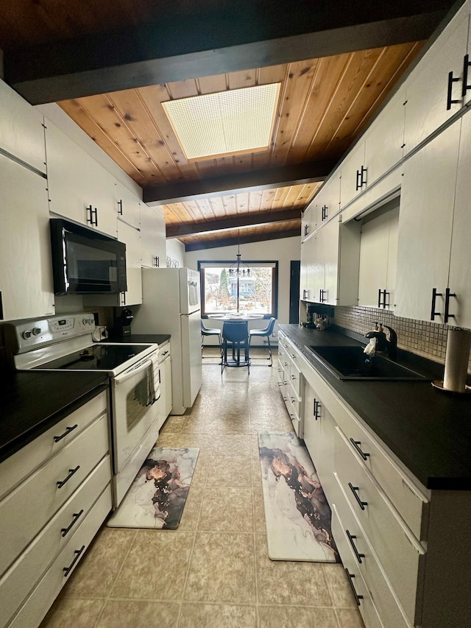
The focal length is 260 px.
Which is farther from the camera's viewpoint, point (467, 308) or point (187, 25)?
point (187, 25)

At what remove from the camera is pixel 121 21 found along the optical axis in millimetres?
1183

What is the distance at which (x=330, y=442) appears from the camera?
1586mm

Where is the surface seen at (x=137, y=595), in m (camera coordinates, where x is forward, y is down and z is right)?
(1.21, 1.31, -0.45)

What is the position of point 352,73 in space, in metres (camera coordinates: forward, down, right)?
(1.48, -1.36, 0.67)

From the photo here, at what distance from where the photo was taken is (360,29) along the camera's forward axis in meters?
1.11

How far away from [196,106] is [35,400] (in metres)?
1.89

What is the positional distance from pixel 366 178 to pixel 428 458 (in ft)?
5.29

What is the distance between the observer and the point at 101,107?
164cm

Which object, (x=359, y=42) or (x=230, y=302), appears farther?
(x=230, y=302)

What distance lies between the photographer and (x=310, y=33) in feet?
3.67

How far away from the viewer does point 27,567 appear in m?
0.94

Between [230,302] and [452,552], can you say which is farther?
[230,302]

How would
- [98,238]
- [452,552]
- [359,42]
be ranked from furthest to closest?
[98,238], [359,42], [452,552]

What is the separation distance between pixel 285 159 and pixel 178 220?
2325 mm

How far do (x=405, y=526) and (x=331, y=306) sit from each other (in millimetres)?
2813

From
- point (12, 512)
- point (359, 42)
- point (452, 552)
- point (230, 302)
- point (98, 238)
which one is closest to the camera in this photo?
point (452, 552)

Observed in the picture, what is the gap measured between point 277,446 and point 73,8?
2999 mm

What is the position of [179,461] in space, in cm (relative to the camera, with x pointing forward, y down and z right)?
(217, 123, -47)

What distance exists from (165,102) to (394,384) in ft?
6.89

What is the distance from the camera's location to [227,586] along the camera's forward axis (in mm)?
1245

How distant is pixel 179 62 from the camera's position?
1.23 meters

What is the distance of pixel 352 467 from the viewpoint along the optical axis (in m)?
1.14
